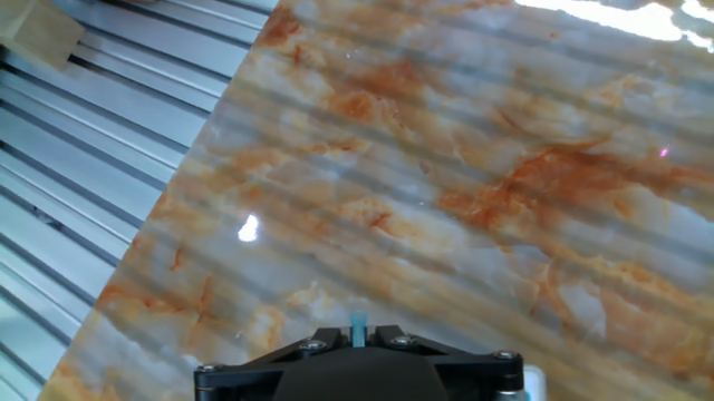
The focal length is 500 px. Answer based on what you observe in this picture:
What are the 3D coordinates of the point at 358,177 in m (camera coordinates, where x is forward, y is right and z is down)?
(0.422, -0.002, -0.025)

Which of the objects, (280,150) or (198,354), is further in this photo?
(280,150)

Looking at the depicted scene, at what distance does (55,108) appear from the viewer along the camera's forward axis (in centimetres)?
55.3

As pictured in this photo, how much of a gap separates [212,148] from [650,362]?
15.36 inches

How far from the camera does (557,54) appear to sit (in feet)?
1.328

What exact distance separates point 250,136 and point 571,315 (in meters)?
0.308

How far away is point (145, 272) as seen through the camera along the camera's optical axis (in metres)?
0.452

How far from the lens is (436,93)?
425 millimetres

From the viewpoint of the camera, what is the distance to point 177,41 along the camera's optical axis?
1.742 ft

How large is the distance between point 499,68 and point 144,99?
1.152 feet

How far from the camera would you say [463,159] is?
1.313ft

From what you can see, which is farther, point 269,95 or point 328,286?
point 269,95

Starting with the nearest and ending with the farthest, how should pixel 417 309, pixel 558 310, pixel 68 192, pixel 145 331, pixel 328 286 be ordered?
pixel 558 310
pixel 417 309
pixel 328 286
pixel 145 331
pixel 68 192

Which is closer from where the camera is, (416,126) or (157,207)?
(416,126)

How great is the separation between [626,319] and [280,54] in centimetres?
36.8

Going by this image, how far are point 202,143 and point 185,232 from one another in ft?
0.288

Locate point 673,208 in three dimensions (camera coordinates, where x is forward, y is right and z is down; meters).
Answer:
(0.347, 0.214, 0.001)

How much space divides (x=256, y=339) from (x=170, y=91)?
270 mm

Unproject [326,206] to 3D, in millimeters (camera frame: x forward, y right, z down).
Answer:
(422, -29, -1)

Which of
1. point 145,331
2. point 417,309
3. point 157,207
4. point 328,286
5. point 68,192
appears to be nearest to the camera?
point 417,309

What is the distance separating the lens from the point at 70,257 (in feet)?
1.582

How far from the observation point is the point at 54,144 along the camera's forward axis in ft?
1.760

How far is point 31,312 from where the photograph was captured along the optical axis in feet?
1.557
